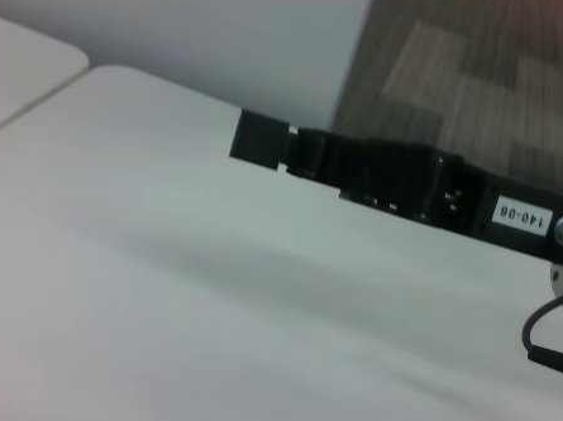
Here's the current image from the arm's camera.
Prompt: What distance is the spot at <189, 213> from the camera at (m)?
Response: approx. 0.502 m

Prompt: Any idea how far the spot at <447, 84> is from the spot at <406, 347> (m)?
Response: approx. 2.194 m

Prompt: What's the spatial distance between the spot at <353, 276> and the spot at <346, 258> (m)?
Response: approx. 0.019 m

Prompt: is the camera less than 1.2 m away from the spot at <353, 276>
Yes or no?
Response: yes

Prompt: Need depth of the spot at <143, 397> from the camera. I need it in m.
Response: approx. 0.366 m

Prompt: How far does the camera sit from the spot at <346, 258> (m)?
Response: approx. 0.504 m

